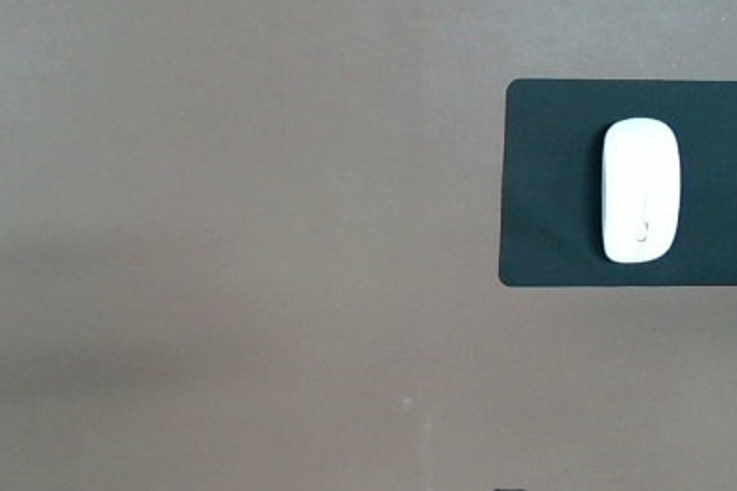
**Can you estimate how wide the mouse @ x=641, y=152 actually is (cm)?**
approx. 6 cm

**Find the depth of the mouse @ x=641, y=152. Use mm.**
approx. 535 mm

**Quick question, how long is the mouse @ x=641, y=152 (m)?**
approx. 0.11 m

